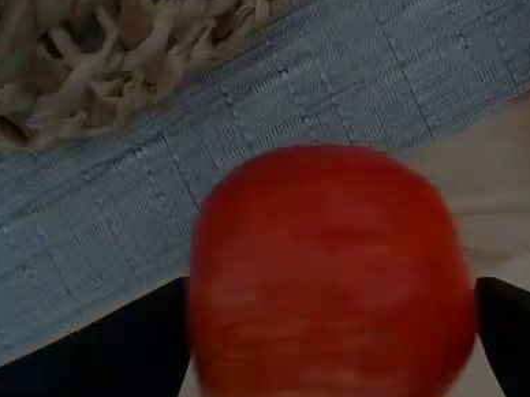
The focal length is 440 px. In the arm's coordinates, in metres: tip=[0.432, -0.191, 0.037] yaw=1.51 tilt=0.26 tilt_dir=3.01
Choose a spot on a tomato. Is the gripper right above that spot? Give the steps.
Tomato: at (331, 300)
Going straight down, the gripper lands at: (343, 299)
Offset right in the image ≈ -0.005 m
Offset up in the image ≈ 0.007 m
Image right, in the arm's axes = (cos(yaw), sin(yaw)) = (cos(1.51), sin(1.51)) = (0.061, 0.998)
Image up, in the arm's axes = (-sin(yaw), cos(yaw)) = (-0.998, 0.061)
Move = offset right × image right + offset up × image up = -0.005 × (0.061, 0.998) + 0.007 × (-0.998, 0.061) = (-0.007, -0.005) m
Goal = tip + move = (0.432, -0.191) + (-0.007, -0.005) = (0.425, -0.196) m
Distance to move = √((-0.007)² + (-0.005)²) = 0.009 m
Lined up (within 0.02 m)? 0.009 < 0.02, so yes
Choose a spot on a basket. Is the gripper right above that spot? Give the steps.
Basket: at (18, 59)
Going straight down, the gripper lands at: (343, 299)
Offset right in the image ≈ -0.063 m
Offset up in the image ≈ 0.051 m
Image right, in the arm's axes = (cos(yaw), sin(yaw)) = (cos(1.51), sin(1.51)) = (0.061, 0.998)
Image up, in the arm's axes = (-sin(yaw), cos(yaw)) = (-0.998, 0.061)
Move = offset right × image right + offset up × image up = -0.063 × (0.061, 0.998) + 0.051 × (-0.998, 0.061) = (-0.055, -0.060) m
Goal = tip + move = (0.432, -0.191) + (-0.055, -0.060) = (0.377, -0.251) m
Distance to move = √((-0.055)² + (-0.060)²) = 0.081 m
Lined up (within 0.02 m)? 0.081 ≥ 0.02, so no
